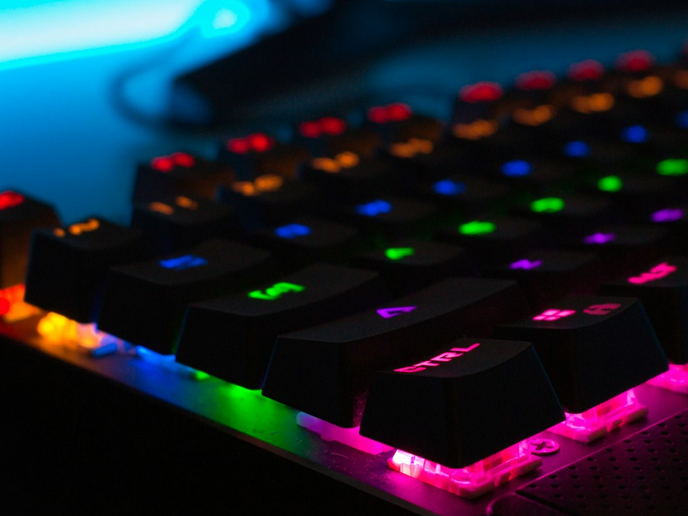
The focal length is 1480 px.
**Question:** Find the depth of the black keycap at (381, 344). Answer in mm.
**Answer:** 200 mm

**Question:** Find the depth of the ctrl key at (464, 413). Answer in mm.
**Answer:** 183 mm

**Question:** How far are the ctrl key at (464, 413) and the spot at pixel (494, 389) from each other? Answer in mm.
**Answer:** 6 mm

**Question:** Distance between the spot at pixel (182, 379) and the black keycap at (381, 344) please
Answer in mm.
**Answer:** 38 mm

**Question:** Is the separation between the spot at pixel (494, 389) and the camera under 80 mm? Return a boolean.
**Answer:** false

